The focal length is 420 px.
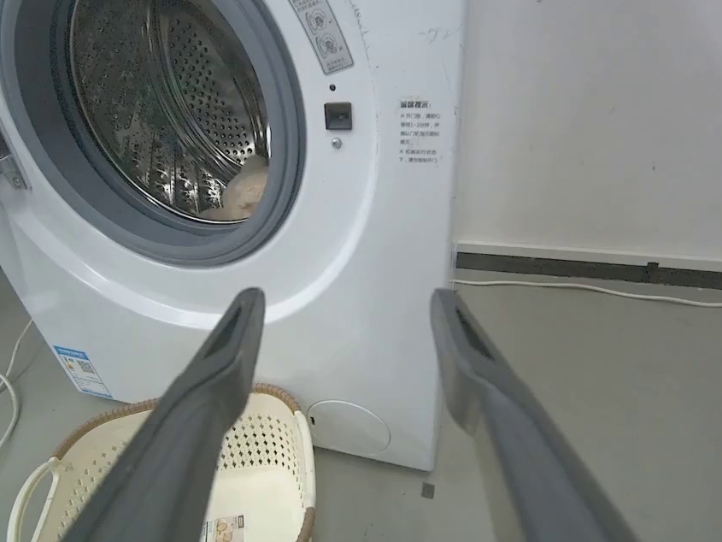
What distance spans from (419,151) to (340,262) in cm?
13.4

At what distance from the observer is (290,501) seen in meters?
0.551

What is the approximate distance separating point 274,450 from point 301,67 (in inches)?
19.20

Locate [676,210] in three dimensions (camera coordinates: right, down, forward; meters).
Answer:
(0.600, -0.115, 0.818)

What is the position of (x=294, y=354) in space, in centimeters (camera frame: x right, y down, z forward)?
(-8.0, 9.9, 49.1)

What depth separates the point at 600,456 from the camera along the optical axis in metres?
0.599

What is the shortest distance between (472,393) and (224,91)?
0.783m

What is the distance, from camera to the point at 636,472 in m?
0.578

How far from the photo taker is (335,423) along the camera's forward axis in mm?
549

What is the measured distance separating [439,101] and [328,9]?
0.106 meters

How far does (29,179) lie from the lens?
1.552 ft

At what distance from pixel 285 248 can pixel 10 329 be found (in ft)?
2.952

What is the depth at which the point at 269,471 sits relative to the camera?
58.1 centimetres

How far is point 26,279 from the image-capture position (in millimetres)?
551

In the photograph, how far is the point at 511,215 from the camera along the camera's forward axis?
910 millimetres

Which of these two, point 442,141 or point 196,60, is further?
point 196,60

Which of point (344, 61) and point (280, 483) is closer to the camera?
point (344, 61)

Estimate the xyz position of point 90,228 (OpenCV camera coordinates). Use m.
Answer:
(-0.336, -0.053, 0.494)

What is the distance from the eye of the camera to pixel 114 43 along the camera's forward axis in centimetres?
51.6

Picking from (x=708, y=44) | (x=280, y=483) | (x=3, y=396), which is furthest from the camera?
(x=3, y=396)

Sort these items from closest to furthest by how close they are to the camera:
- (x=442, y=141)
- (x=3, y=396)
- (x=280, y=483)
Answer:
(x=442, y=141) < (x=280, y=483) < (x=3, y=396)

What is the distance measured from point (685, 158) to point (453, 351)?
0.905m

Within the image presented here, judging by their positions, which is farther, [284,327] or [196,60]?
[196,60]
